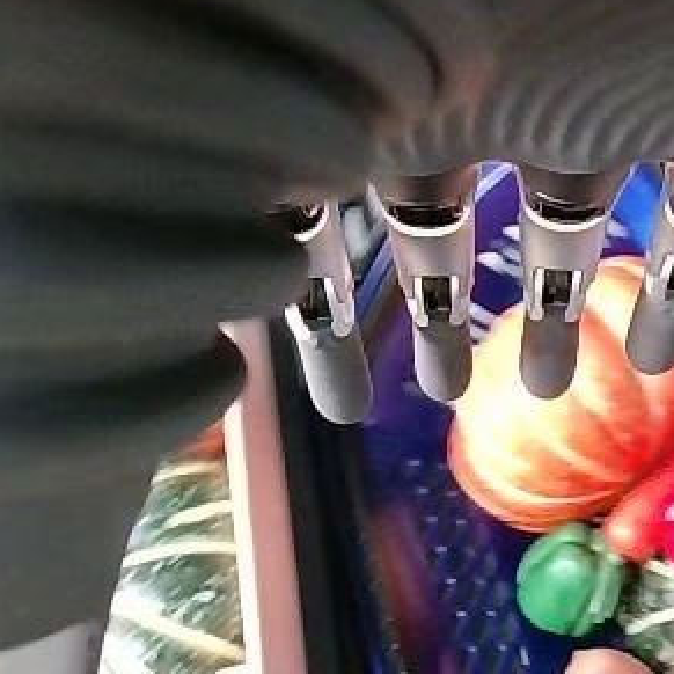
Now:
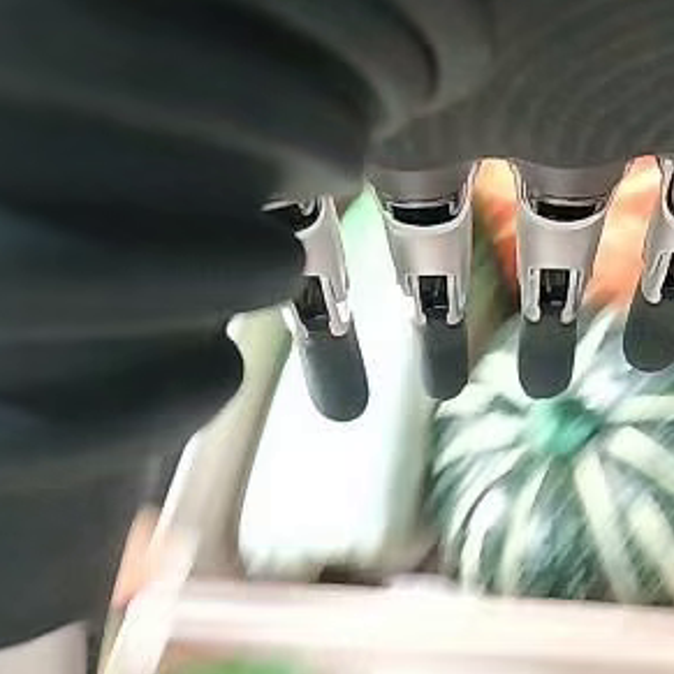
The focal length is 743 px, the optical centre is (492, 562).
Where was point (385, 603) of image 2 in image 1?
out of view
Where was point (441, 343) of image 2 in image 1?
on the gripper
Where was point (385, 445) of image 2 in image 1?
out of view
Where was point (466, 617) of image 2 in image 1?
out of view
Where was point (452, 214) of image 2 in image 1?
on the gripper
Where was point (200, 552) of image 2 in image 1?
out of view
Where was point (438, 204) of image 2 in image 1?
on the gripper
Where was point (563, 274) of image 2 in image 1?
on the gripper
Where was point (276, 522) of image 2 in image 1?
out of view
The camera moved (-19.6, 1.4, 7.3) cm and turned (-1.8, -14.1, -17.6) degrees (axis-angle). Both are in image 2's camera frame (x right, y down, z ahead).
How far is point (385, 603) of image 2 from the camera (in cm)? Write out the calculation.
Match in image 1: out of view, so can't triangulate
Estimated depth ≈ 41.8 cm
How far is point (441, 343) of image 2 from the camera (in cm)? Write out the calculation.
Match in image 1: it moves with the camera, so can't triangulate
Estimated depth ≈ 17.3 cm
